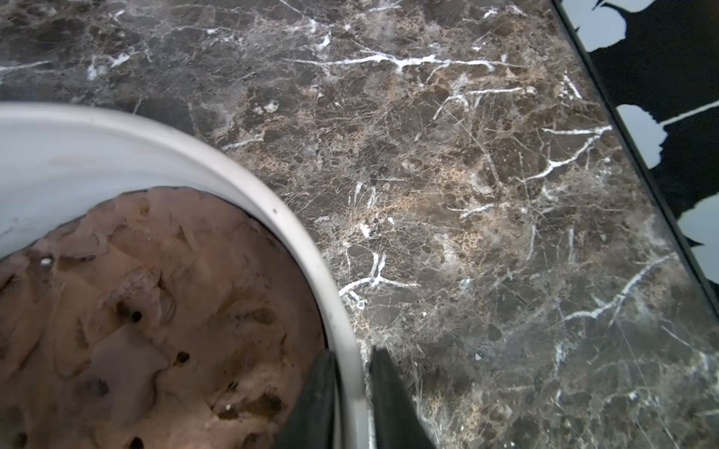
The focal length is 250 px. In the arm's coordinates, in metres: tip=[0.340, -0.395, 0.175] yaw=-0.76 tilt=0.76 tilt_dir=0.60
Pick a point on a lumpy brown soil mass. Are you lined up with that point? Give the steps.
Lumpy brown soil mass: at (163, 337)
Going straight down, the gripper lands at: (353, 360)
Offset right in the picture ≈ -0.084 m
Offset up in the picture ≈ 0.004 m
Picture right, in the arm's axes = (cos(yaw), sin(yaw)) = (cos(-0.76), sin(-0.76)) = (0.725, -0.689)
Picture up, in the arm's axes = (-sin(yaw), cos(yaw)) = (0.689, 0.725)
Move = offset right × picture right + offset up × picture up = -0.084 × (0.725, -0.689) + 0.004 × (0.689, 0.725) = (-0.058, 0.061) m
Target = tip + move = (0.340, -0.395) + (-0.058, 0.061) = (0.282, -0.334) m
Distance to move = √((-0.058)² + 0.061²) = 0.084 m
Lined up (within 0.02 m)? 0.084 ≥ 0.02, so no
